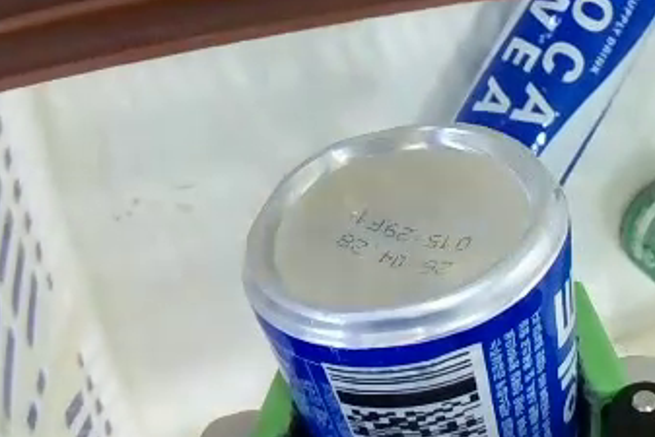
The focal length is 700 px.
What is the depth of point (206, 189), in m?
0.279
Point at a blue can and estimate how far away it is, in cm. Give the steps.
Location: (560, 59)
Edges: (512, 19), (620, 80)
Span in pixels = √((620 − 512)² + (80 − 19)²) = 124 px
True span ≈ 4.8 cm
Distance = focal length × true span ÷ span in pixels = 700 × 4.8 ÷ 124 = 27.1 cm
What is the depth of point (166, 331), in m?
0.292
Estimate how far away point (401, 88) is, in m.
0.289
